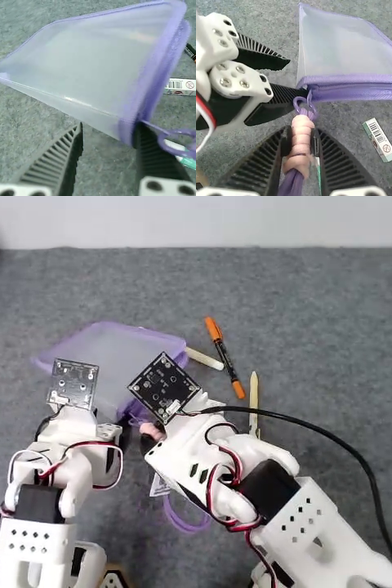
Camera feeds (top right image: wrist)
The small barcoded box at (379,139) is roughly 0.021 metres across.
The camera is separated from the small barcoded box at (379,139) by 0.254 metres.
